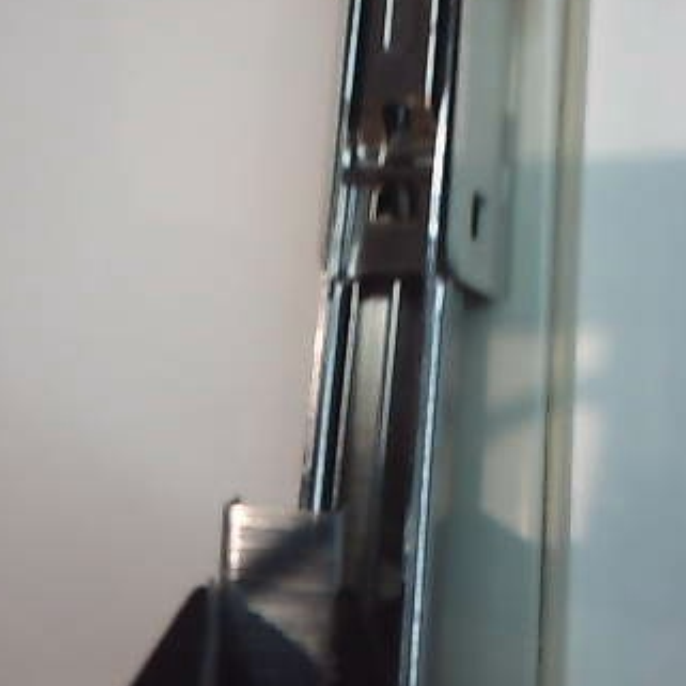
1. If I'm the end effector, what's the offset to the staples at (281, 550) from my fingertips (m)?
Right by 0.001 metres, up by 0.006 metres, forward by 0.003 metres.
